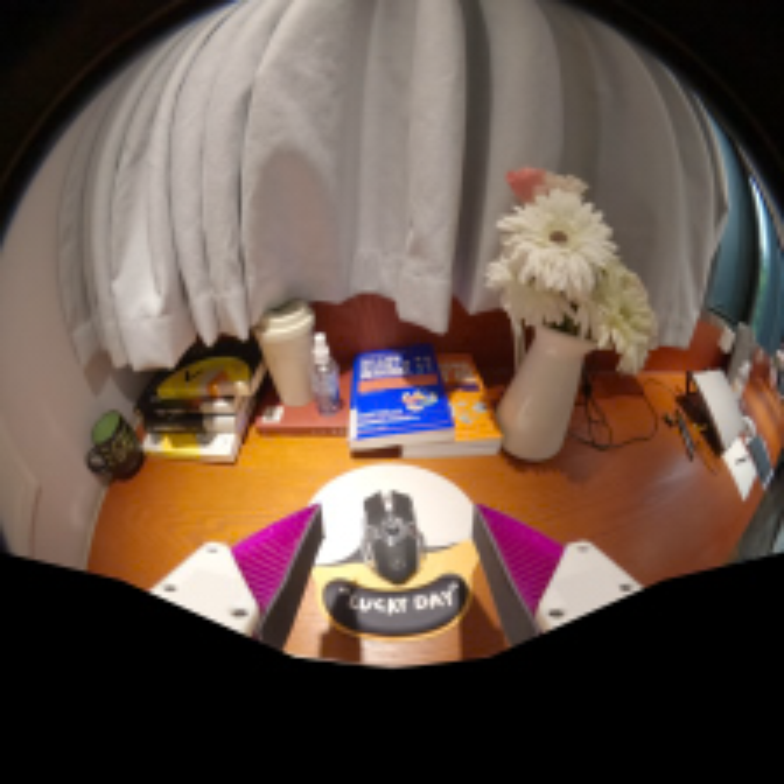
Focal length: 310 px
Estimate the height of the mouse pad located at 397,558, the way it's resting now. about 44 mm
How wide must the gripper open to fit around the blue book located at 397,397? about 152 mm
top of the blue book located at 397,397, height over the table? about 63 mm
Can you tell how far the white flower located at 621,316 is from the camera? about 238 mm
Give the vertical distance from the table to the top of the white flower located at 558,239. about 366 mm
